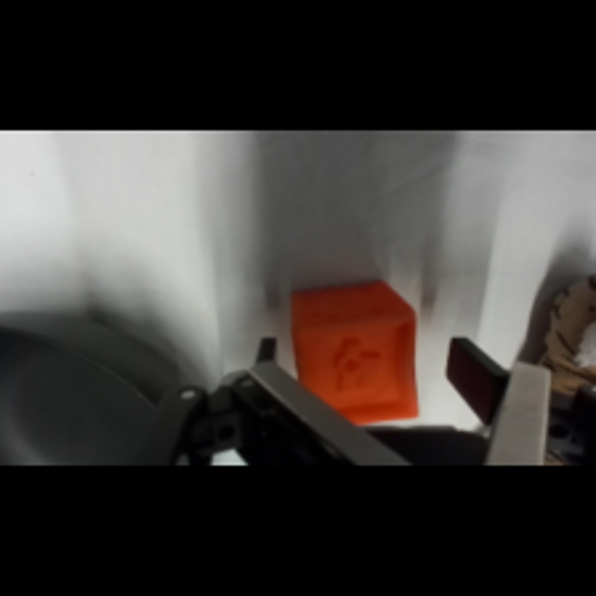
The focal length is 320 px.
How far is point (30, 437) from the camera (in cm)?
21.0
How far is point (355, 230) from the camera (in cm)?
17.9
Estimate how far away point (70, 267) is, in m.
0.181
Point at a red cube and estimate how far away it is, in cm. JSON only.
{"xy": [357, 349], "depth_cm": 14.6}
